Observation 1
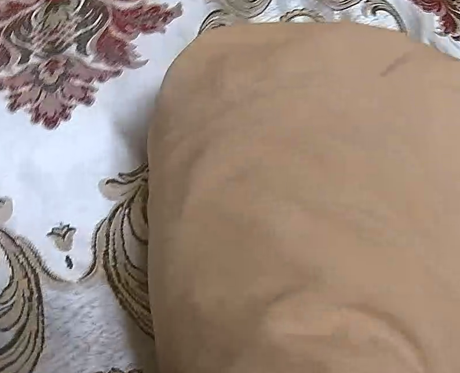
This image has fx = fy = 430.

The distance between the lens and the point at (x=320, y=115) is 6.8in.
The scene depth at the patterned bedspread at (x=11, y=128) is 8.3in.
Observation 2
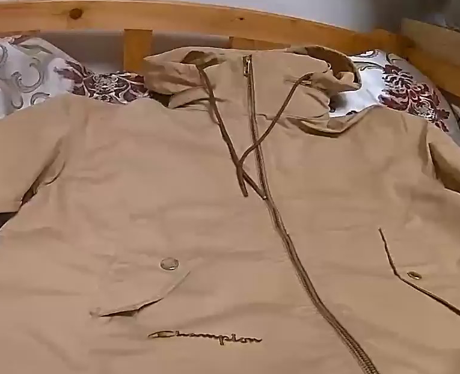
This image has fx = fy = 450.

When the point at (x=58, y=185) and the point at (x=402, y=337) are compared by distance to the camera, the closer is the point at (x=402, y=337).
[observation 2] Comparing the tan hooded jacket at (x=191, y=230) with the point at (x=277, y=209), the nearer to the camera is the tan hooded jacket at (x=191, y=230).
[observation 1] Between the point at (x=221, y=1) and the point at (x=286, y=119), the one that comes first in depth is the point at (x=286, y=119).
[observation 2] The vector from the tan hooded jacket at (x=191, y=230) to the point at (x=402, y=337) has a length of 8.6in.
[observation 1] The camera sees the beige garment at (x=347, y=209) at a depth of 5.8in.
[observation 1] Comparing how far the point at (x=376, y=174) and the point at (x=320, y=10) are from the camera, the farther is the point at (x=320, y=10).
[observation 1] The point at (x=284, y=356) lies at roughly 4.3in from the camera.
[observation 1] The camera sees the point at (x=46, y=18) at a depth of 10.6in.
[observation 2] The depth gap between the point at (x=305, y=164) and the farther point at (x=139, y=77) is 4.9in.
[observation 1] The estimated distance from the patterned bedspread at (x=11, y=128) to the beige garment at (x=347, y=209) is 7.0in.
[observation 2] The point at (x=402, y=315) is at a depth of 14.0in.
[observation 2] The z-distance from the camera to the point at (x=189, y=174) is 20.4in.
